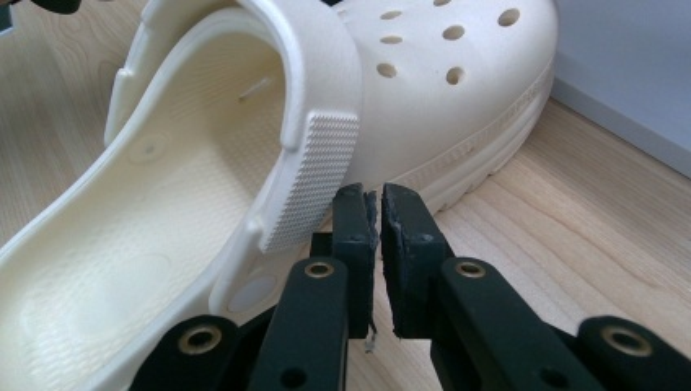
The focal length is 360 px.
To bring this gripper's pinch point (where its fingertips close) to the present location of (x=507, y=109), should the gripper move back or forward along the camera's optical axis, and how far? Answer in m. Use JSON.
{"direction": "forward", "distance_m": 0.027}

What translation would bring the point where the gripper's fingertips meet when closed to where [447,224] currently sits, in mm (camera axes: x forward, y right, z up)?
(49, 38, -7)

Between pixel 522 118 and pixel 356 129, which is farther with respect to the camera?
pixel 522 118

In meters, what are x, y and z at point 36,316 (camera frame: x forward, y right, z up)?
(0.141, -0.123, -0.049)

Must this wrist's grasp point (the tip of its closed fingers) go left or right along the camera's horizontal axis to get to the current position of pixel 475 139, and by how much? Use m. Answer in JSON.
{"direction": "right", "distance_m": 0.038}

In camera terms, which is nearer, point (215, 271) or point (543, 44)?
point (215, 271)

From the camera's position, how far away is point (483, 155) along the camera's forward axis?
0.15 metres

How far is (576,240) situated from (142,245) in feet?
0.63

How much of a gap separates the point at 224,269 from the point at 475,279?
2.34 inches

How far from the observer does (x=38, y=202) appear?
20.2 centimetres

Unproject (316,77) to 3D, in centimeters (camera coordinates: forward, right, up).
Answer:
(8.0, -0.6, 2.7)

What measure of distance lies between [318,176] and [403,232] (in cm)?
2.5

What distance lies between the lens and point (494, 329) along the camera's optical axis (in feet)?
0.18

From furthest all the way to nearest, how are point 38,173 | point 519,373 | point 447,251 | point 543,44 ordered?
point 38,173
point 543,44
point 447,251
point 519,373

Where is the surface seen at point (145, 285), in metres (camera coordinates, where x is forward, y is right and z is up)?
(0.156, -0.088, -0.040)

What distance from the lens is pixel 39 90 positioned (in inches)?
9.87

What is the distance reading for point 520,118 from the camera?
0.490 feet

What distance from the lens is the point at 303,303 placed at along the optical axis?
0.06m

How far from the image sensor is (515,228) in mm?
156

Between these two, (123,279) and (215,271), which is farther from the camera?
(123,279)

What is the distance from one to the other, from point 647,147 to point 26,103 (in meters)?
0.37

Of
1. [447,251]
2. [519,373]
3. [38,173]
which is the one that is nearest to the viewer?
[519,373]

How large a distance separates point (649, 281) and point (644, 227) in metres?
0.02

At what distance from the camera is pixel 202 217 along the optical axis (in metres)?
0.17

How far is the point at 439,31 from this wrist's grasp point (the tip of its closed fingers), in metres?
0.07

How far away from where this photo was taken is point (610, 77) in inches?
6.92

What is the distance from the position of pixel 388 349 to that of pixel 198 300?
8.1cm
